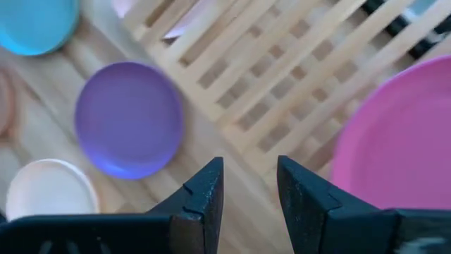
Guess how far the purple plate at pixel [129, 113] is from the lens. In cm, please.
40.7 centimeters
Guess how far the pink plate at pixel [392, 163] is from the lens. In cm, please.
19.2 centimeters
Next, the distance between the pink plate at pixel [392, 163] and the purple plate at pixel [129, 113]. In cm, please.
38.8 centimeters
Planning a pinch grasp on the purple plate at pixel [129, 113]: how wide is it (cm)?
19.2 centimeters
